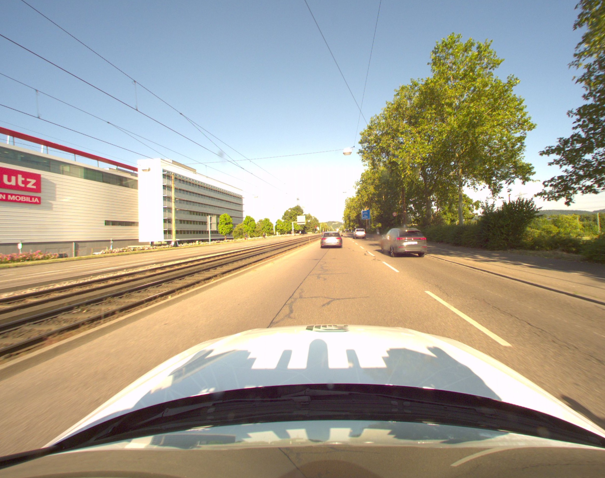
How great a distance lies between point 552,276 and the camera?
23.7ft

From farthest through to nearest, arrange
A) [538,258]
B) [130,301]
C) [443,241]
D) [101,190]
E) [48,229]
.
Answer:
[101,190], [48,229], [443,241], [538,258], [130,301]

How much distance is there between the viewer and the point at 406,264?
11091 millimetres

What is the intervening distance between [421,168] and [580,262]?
62.9 feet

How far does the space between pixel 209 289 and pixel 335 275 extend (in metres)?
3.83

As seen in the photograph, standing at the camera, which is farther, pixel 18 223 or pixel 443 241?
pixel 18 223

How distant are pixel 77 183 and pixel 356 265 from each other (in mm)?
91316

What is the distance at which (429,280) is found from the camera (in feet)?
24.5

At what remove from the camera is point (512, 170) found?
18.9 m

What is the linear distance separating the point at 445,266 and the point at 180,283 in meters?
10.4

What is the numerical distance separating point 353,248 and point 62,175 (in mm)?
84300

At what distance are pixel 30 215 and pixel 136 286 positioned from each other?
79561 millimetres

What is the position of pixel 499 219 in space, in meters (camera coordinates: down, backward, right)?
(-1.17, -14.99, 12.26)

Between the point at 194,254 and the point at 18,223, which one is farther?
the point at 18,223

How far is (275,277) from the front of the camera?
8.53 meters

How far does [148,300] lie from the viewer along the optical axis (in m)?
7.26

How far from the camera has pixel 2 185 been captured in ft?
197

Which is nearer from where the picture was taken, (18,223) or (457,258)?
(457,258)

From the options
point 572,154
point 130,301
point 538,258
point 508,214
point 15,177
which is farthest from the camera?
point 15,177

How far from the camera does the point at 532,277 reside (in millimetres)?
7362

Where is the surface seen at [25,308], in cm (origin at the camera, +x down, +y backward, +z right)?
(161, -678, -650)

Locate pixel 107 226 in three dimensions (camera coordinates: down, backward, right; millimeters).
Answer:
(-3832, -83448, -58457)

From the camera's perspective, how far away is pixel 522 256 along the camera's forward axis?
1174 cm
